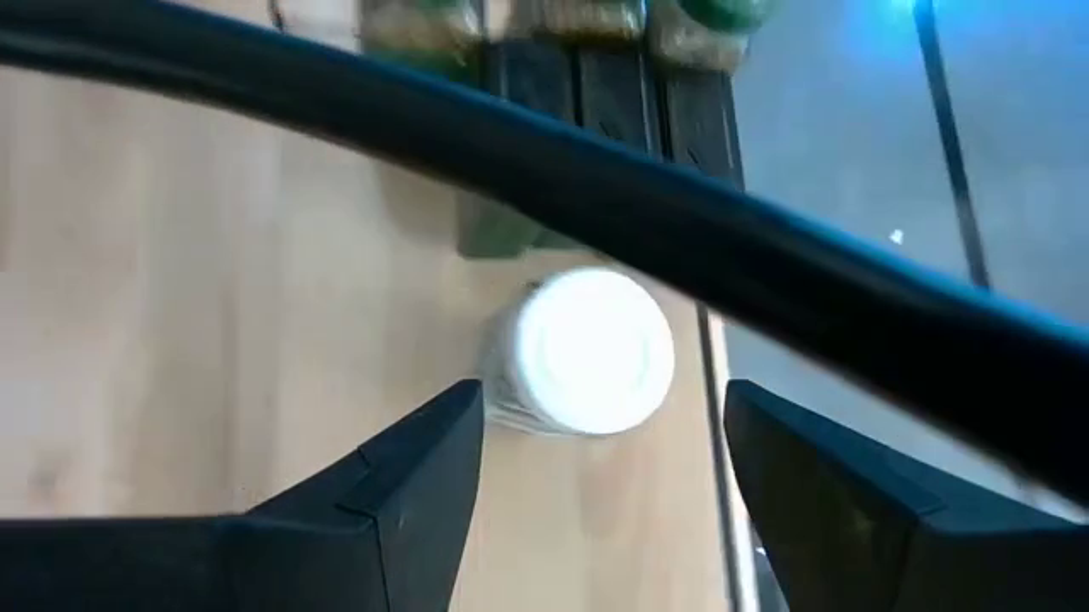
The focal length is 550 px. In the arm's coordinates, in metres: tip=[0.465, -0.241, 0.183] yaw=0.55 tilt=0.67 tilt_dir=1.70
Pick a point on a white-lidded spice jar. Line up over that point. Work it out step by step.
White-lidded spice jar: at (586, 354)
Where the gripper would land: (559, 412)
Gap right in the image ≈ 0.008 m
Gap up in the image ≈ 0.015 m
Image right, in the arm's axes = (cos(yaw), sin(yaw)) = (cos(0.55), sin(0.55)) = (0.853, 0.523)
Image up, in the arm's axes = (-sin(yaw), cos(yaw)) = (-0.523, 0.853)
Move = gap right × image right + gap up × image up = 0.008 × (0.853, 0.523) + 0.015 × (-0.523, 0.853) = (-0.001, 0.017) m
Goal = tip + move = (0.465, -0.241) + (-0.001, 0.017) = (0.464, -0.224) m
Length of the move = √((-0.001)² + 0.017²) = 0.017 m
Already lined up (within 0.02 m)? 0.017 < 0.02, so yes
